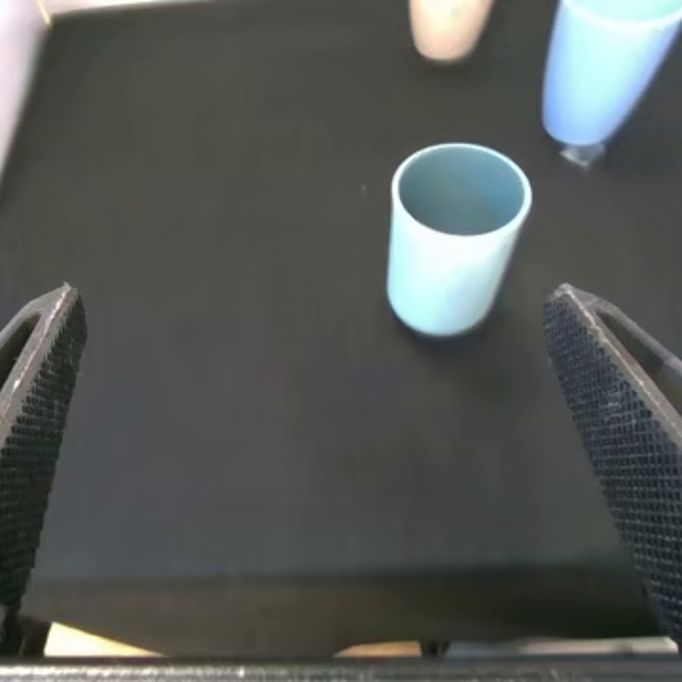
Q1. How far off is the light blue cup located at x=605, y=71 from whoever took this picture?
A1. 40.4 centimetres

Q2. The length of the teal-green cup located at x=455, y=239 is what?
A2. 11.4 centimetres

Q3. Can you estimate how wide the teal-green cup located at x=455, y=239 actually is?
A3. 6.5 centimetres

